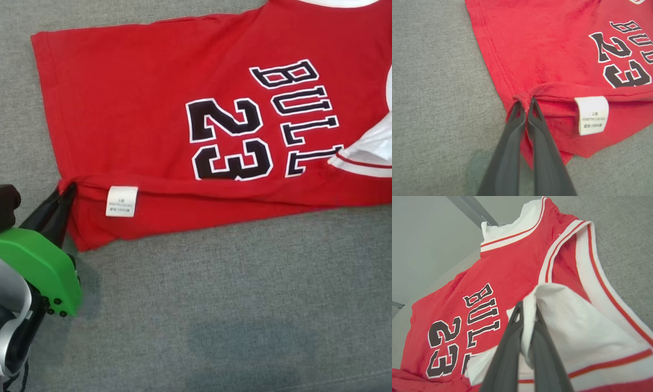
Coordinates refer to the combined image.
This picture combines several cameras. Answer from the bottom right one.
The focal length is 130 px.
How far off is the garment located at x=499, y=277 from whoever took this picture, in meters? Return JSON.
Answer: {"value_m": 0.200}
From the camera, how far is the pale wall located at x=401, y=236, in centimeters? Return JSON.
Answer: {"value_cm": 56.4}
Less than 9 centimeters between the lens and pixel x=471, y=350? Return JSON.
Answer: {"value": false}
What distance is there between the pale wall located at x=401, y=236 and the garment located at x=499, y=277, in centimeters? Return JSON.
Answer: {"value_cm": 66.0}
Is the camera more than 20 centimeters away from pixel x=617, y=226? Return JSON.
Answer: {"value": false}
